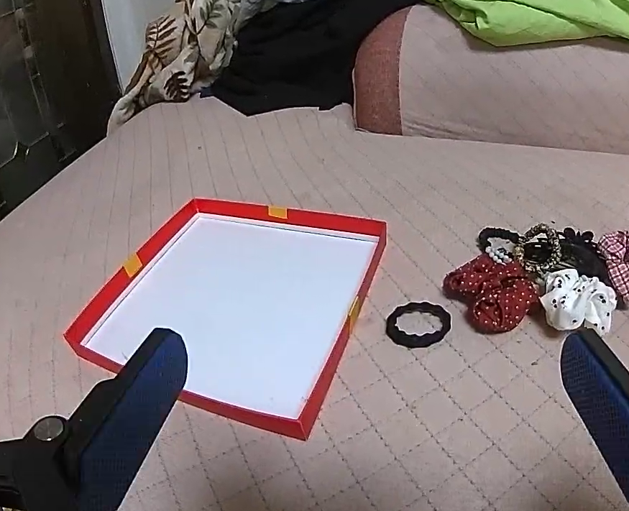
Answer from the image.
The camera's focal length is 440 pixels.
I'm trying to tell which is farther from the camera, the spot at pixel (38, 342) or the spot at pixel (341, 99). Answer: The spot at pixel (341, 99)
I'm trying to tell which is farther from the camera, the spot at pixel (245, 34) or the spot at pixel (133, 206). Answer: The spot at pixel (245, 34)
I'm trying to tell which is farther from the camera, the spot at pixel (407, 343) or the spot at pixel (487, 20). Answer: The spot at pixel (487, 20)
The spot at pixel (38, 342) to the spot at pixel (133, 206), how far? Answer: 279 millimetres
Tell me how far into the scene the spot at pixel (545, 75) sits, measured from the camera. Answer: 613 millimetres
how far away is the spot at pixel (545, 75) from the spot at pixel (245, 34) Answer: 627 millimetres
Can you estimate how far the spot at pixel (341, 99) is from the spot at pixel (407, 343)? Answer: 602 millimetres
